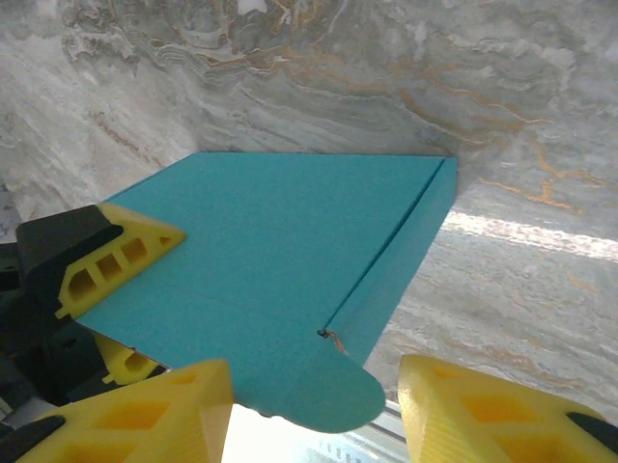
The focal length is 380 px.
Question: closest to cam between the blue panel located at (281, 251) and pixel (243, 104)?
Options: pixel (243, 104) | the blue panel located at (281, 251)
Answer: the blue panel located at (281, 251)

Question: closest to cam between pixel (186, 352) and pixel (450, 250)?
Options: pixel (450, 250) | pixel (186, 352)
Answer: pixel (186, 352)

Question: closest to cam between pixel (326, 374) and pixel (283, 149)?
Options: pixel (283, 149) | pixel (326, 374)
Answer: pixel (326, 374)

